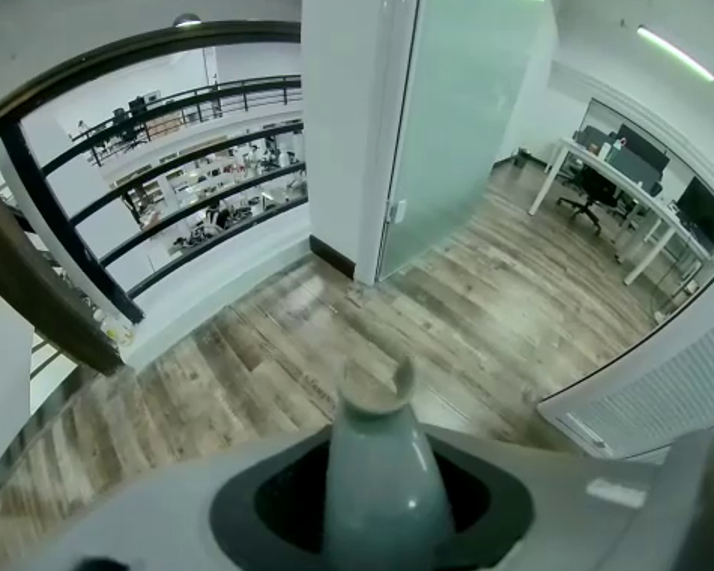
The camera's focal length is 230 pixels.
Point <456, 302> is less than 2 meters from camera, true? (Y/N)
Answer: Y
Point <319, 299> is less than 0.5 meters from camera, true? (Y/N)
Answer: N
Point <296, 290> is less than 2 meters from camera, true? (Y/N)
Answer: Y
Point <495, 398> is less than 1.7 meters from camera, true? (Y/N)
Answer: Y
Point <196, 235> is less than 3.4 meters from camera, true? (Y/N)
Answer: N
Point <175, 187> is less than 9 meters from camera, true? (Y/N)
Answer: Y
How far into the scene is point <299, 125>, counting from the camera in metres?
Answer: roughly 0.926 meters
